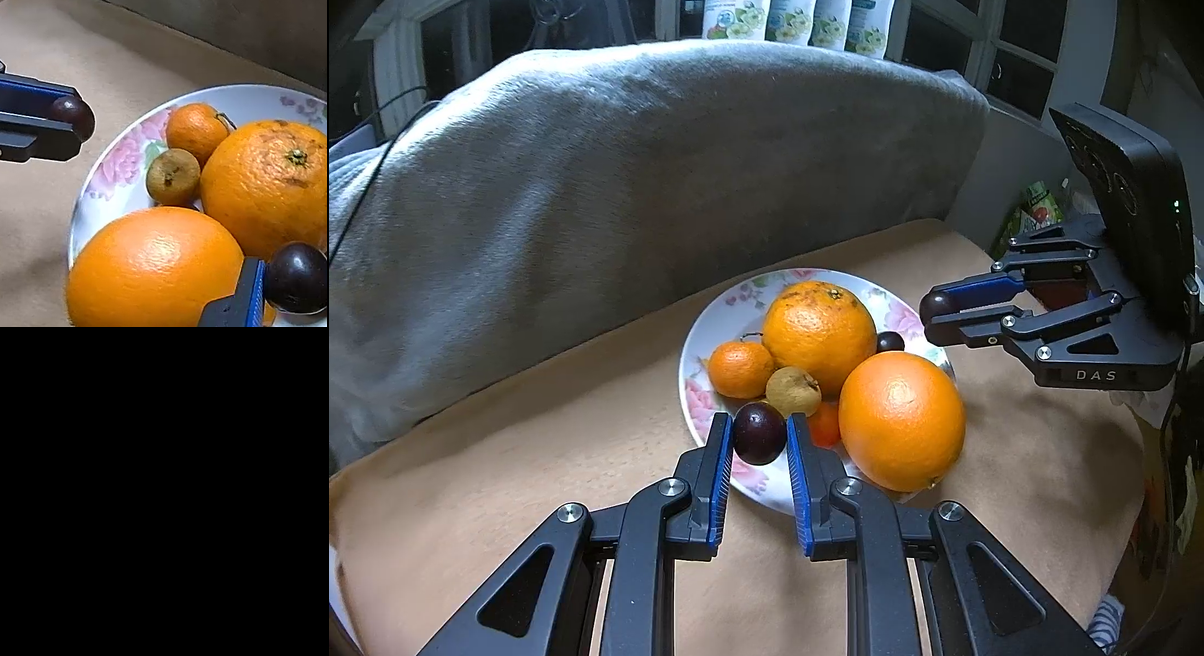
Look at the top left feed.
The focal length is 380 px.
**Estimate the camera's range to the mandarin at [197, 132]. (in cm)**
19.9

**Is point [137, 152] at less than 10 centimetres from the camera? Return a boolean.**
false

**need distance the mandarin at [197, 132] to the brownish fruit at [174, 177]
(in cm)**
3.2

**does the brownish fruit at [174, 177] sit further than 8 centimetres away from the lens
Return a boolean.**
true

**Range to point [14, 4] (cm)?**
47.9

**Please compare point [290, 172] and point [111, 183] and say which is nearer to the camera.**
point [290, 172]

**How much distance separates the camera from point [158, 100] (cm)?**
28.5

